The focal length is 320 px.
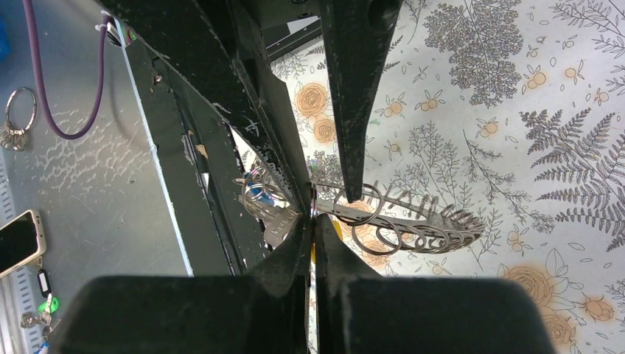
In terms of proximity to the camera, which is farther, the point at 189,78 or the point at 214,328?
the point at 189,78

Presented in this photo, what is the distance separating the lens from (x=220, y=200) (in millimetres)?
412

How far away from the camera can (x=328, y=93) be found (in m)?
0.367

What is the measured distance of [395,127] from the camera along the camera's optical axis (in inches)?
13.39

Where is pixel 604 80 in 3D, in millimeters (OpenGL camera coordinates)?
(255, 89, -279)

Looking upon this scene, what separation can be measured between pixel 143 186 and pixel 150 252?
0.096m

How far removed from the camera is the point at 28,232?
532mm

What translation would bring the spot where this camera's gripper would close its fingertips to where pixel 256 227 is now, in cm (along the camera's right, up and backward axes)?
(-7.2, -4.0, -24.4)

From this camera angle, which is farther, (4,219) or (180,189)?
(4,219)

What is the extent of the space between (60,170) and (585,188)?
71.2 cm

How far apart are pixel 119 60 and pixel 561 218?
1.976 ft

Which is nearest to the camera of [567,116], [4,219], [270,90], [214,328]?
[214,328]

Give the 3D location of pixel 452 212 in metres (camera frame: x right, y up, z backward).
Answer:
(0.137, -0.031, -0.317)

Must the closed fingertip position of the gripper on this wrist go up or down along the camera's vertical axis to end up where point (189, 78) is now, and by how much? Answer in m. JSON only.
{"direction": "up", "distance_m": 0.046}

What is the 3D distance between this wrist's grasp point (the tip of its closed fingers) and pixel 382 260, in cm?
21.5

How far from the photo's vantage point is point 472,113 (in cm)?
31.5

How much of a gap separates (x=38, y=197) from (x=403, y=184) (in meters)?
0.608

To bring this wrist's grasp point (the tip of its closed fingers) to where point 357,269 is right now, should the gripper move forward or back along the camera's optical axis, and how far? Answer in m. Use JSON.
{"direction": "back", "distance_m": 0.069}

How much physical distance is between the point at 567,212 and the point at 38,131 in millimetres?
767

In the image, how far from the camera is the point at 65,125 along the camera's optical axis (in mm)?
525

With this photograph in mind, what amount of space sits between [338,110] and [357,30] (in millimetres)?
24

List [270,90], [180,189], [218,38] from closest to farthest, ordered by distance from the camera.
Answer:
[218,38]
[270,90]
[180,189]

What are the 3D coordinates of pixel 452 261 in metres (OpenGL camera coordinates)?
(0.136, -0.081, -0.317)

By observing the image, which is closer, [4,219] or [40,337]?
[40,337]

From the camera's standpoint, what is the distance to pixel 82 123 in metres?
0.510

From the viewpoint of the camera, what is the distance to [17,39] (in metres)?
0.581

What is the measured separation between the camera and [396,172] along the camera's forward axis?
0.338 m
